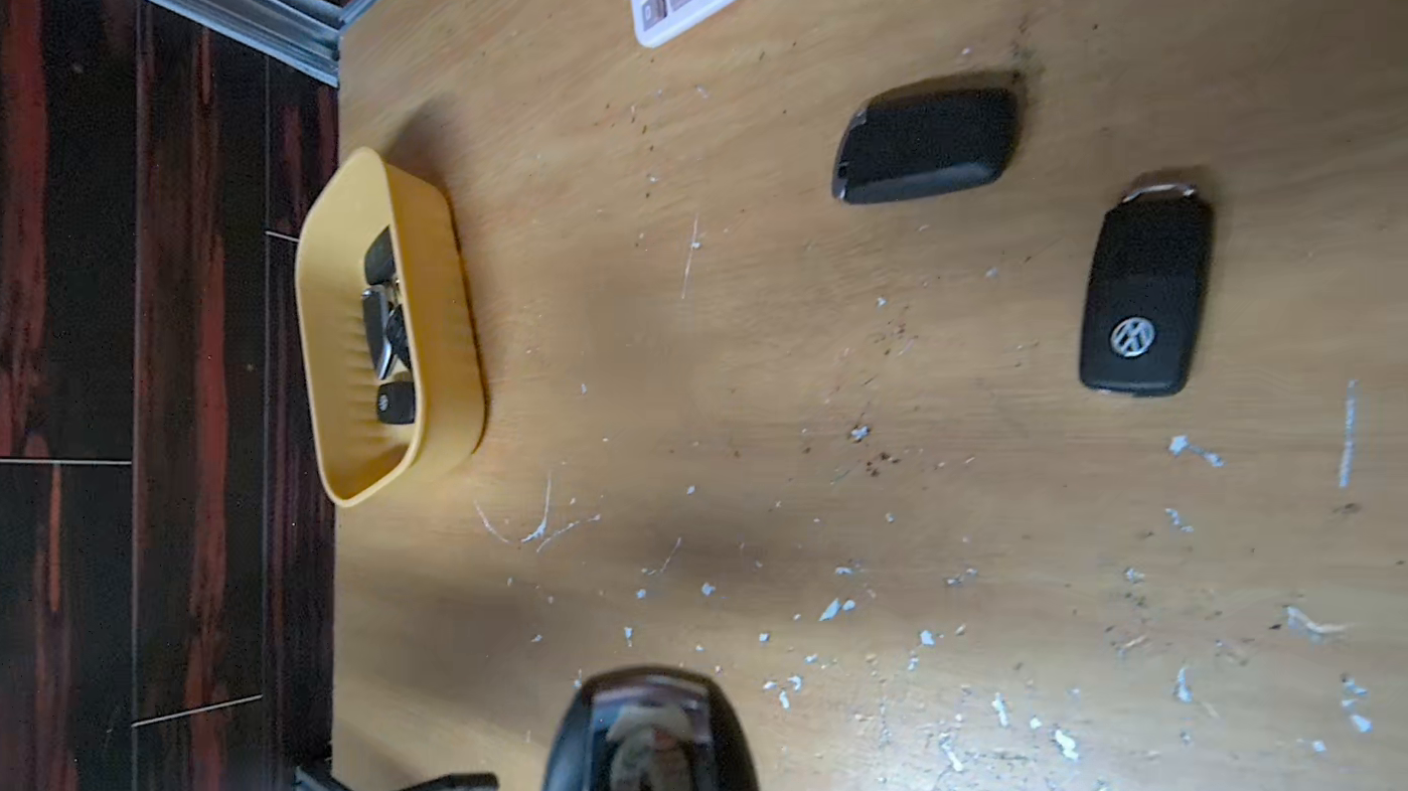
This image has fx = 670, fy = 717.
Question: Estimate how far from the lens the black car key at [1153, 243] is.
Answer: That's 0.234 metres.

